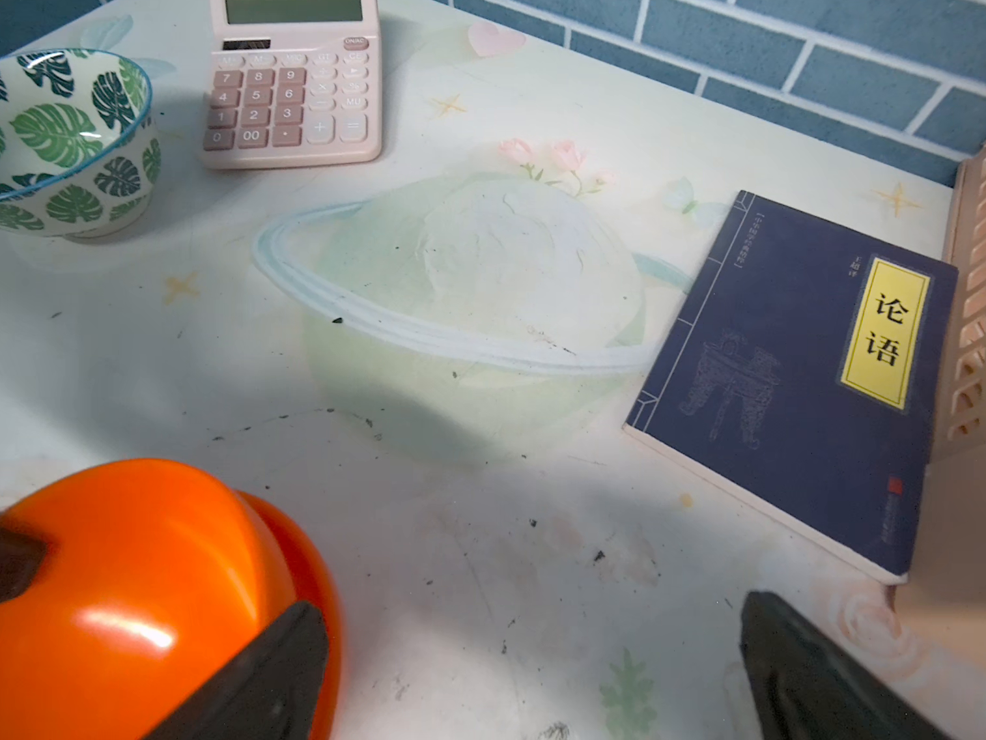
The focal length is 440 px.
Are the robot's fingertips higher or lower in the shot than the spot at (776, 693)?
higher

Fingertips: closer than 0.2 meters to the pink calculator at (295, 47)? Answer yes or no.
no

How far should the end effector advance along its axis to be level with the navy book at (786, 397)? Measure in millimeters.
134

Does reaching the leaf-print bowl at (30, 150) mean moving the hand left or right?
left

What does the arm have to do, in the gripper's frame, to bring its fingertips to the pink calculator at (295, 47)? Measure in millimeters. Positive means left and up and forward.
(167, 138, 317)

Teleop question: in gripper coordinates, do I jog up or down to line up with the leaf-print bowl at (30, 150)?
up

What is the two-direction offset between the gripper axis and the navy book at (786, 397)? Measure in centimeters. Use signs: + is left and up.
(-13.5, -2.7)

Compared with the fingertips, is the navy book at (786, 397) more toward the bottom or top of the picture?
top

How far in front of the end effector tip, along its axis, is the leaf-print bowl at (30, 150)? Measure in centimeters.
23.1

